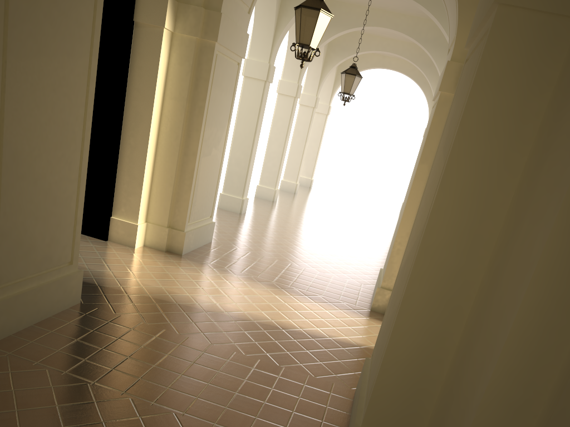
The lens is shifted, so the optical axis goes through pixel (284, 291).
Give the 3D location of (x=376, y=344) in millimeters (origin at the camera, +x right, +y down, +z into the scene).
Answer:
(952, 563, 5096)

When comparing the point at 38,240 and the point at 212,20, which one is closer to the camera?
the point at 38,240

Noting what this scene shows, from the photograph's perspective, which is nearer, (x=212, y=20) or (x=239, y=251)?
(x=212, y=20)

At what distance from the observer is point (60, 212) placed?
5.23 m

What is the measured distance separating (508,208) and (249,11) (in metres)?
7.35

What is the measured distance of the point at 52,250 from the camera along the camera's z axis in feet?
17.3

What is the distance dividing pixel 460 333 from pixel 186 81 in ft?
21.0

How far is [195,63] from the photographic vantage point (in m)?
7.93

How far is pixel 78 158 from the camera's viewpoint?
17.3 ft

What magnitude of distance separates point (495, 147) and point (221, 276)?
5.61 meters

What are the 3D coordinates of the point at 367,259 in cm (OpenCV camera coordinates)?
(202, -79, 1202)

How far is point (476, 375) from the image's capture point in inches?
115

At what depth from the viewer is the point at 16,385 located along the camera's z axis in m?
4.19

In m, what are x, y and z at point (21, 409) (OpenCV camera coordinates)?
(-2.11, 0.95, 3.91)

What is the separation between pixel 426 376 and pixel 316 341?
113 inches

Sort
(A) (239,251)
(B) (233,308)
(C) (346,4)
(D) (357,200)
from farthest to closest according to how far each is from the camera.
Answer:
(D) (357,200) → (C) (346,4) → (A) (239,251) → (B) (233,308)

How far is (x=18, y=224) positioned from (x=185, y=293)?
2.77 m

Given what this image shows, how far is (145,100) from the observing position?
787 centimetres

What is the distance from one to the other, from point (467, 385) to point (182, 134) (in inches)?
266

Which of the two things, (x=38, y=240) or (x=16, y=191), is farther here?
(x=38, y=240)

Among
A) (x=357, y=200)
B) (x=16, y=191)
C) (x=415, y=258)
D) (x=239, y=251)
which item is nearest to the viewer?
(x=415, y=258)

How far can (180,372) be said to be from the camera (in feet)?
16.4

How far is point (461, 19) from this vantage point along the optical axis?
695 centimetres
